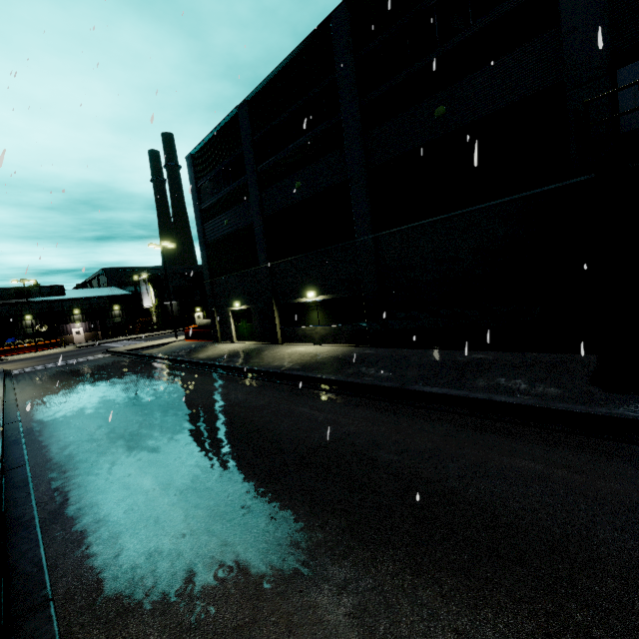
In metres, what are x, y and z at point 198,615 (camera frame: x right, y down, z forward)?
(-1.16, 2.82, 3.04)

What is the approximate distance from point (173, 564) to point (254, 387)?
7420mm

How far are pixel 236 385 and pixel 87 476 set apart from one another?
5767mm

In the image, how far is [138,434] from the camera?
8016 millimetres

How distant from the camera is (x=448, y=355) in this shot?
11.6m

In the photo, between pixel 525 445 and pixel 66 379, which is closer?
pixel 525 445

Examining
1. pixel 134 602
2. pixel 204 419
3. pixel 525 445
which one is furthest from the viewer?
pixel 204 419

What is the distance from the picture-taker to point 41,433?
29.8ft

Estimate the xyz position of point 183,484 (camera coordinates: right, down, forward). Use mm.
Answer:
(-2304, 2794, 5402)

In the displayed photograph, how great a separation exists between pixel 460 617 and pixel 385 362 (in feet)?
30.5

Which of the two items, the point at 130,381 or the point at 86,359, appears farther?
the point at 86,359

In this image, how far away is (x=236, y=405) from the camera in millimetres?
9336

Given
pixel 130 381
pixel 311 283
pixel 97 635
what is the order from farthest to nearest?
pixel 311 283, pixel 130 381, pixel 97 635

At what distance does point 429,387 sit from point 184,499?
571cm

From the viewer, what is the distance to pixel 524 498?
159 inches

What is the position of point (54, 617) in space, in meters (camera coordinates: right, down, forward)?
(-2.60, 2.93, 3.14)

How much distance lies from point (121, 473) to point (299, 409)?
398 centimetres

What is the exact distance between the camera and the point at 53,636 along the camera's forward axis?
295 cm

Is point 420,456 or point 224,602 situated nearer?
point 224,602

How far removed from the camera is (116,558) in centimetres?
391

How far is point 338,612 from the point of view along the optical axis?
9.51 ft

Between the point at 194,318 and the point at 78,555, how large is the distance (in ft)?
195

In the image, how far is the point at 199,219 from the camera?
83.7 ft
